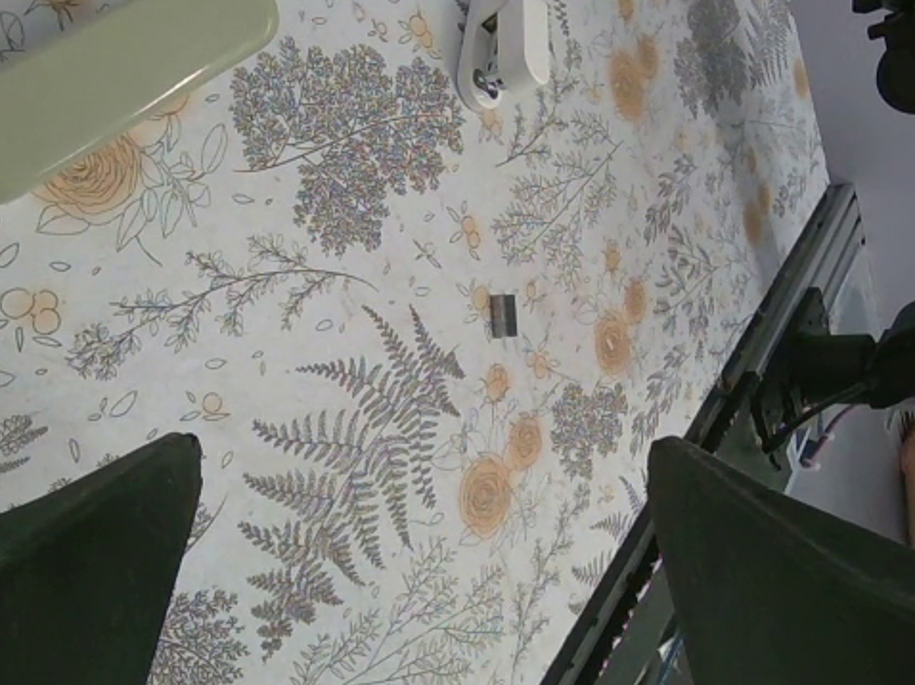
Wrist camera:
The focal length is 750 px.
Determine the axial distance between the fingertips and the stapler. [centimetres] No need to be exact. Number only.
25

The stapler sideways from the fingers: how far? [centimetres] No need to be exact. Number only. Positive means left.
-4

